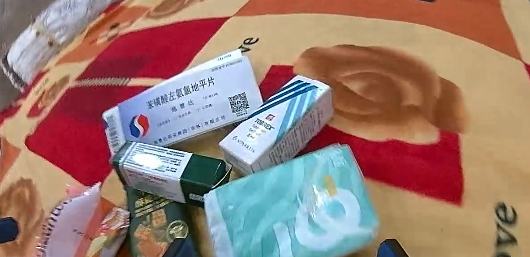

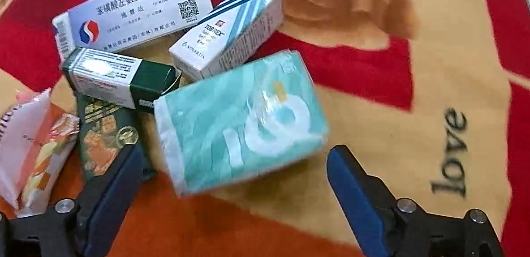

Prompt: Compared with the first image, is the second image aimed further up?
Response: no

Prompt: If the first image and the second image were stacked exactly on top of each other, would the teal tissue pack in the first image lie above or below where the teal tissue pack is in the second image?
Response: below

